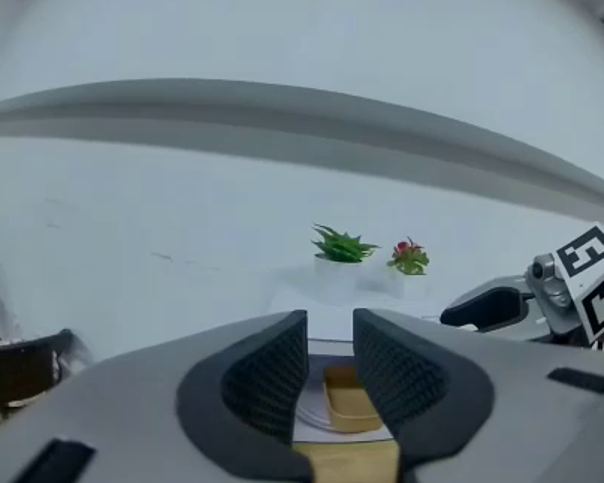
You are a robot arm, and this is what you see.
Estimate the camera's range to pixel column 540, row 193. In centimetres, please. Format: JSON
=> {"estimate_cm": 60.0}
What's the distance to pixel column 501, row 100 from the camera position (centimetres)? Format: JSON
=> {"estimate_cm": 43.7}
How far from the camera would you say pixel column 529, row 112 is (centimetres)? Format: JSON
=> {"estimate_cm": 43.6}
